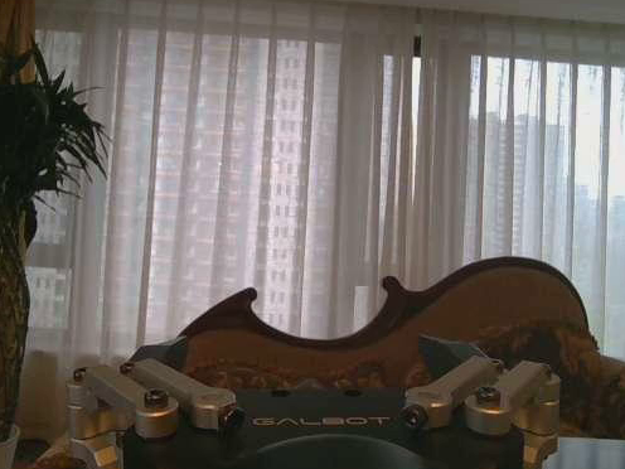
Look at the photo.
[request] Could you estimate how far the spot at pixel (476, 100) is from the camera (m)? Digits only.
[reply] 2.73
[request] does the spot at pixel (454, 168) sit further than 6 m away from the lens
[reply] Nope.
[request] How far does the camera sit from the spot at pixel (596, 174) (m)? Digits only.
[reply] 2.77
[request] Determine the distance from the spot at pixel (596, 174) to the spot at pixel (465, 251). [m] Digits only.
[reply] 0.84
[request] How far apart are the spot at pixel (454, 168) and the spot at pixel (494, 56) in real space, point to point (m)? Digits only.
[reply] 0.66
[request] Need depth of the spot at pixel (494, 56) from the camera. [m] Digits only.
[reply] 2.75
